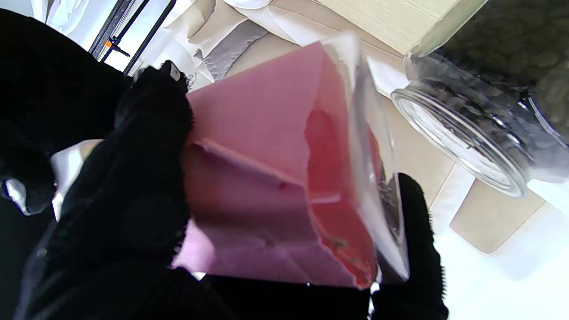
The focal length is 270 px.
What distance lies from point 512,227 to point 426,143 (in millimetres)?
168

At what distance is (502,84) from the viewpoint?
0.134 metres

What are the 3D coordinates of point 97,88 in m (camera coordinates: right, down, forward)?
(-0.133, -0.051, 0.184)

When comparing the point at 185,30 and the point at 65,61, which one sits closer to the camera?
the point at 65,61

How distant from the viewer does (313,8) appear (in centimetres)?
67.8

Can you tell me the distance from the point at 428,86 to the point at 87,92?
0.725ft

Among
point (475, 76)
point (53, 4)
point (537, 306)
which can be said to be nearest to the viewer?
point (475, 76)

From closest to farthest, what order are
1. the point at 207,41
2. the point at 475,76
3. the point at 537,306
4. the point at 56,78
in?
the point at 475,76, the point at 56,78, the point at 537,306, the point at 207,41

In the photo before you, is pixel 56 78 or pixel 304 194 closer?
pixel 304 194

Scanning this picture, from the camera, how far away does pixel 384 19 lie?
48.9cm

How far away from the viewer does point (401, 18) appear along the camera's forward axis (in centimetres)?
45.3

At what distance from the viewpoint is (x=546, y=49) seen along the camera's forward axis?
127 millimetres

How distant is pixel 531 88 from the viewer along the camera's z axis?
12.8 centimetres

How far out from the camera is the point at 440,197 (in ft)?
1.508

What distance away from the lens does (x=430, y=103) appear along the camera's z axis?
0.535 ft

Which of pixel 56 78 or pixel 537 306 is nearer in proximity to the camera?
pixel 56 78

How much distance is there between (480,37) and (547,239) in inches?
16.12

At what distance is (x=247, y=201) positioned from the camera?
70mm

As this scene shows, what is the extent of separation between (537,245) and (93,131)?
0.552 metres

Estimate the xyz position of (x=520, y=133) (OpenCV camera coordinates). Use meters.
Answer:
(0.113, -0.013, 0.138)

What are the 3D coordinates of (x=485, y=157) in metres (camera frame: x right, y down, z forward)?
(0.113, -0.002, 0.162)

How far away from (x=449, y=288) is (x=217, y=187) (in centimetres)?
48.4
